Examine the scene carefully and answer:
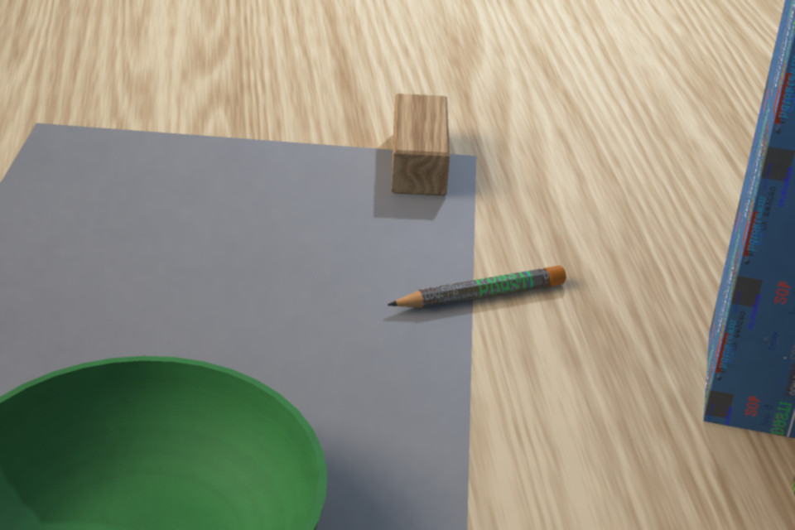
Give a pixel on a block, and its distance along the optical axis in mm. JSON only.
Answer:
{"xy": [421, 145], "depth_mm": 700}

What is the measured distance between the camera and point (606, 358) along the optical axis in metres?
0.60

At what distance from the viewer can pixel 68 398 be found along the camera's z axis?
1.696ft

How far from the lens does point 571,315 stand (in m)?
0.63

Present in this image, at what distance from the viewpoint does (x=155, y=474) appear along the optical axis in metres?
0.52

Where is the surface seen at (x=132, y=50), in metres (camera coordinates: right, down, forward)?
(-0.165, -0.134, 0.836)

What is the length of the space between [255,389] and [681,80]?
17.06 inches

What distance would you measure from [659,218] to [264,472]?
290 mm

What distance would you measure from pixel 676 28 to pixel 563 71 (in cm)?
11.3

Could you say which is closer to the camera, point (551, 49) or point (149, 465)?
point (149, 465)

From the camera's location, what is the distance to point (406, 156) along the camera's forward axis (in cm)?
69.6

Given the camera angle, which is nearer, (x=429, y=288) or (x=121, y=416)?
(x=121, y=416)

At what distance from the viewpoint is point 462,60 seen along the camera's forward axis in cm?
84.9

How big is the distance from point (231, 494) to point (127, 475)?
0.04 metres

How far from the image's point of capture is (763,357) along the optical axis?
1.783ft

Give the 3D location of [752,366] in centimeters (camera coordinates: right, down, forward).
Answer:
(14.5, 4.1, 54.7)

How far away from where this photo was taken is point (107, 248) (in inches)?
25.72
